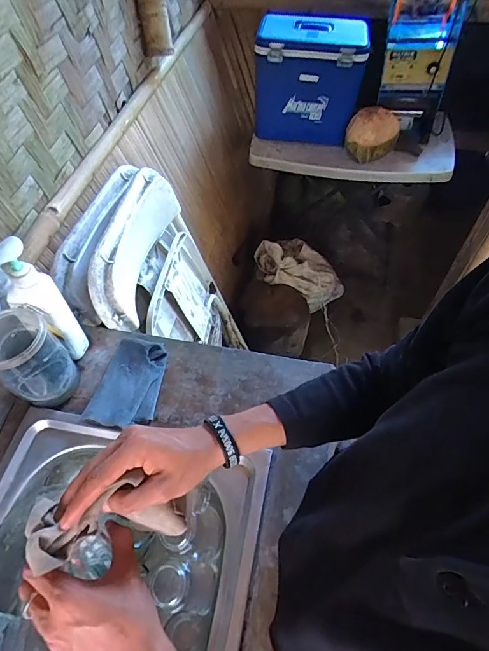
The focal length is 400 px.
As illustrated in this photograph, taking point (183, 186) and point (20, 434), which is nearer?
point (20, 434)

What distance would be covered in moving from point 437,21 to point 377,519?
1.573 metres

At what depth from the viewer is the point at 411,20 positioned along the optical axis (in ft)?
4.080

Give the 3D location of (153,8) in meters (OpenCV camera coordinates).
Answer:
(-0.251, -0.878, 1.103)

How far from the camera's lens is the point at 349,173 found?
1.458 metres

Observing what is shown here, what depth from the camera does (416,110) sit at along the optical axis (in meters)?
1.398

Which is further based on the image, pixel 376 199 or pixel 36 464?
pixel 376 199

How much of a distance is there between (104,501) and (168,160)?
112.2 cm

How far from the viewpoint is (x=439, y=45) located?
51.50 inches

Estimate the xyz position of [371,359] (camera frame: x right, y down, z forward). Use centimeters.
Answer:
(14.4, 3.9, 45.1)

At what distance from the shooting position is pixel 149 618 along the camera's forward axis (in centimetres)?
33.7

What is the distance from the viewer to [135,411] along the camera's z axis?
0.633 m

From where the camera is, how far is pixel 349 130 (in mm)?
1357

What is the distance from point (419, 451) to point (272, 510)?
1.183 feet

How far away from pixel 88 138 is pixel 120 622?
941mm

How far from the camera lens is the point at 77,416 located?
644mm

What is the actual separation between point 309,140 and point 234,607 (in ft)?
5.145

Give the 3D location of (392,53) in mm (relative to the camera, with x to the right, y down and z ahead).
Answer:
(490, -904, 1321)

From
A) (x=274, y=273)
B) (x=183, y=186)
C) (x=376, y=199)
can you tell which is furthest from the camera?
(x=376, y=199)

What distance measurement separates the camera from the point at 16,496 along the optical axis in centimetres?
58.9

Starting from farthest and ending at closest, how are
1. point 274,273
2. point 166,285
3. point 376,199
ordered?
1. point 376,199
2. point 274,273
3. point 166,285

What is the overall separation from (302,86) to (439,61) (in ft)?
1.462

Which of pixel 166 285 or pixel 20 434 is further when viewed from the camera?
pixel 166 285
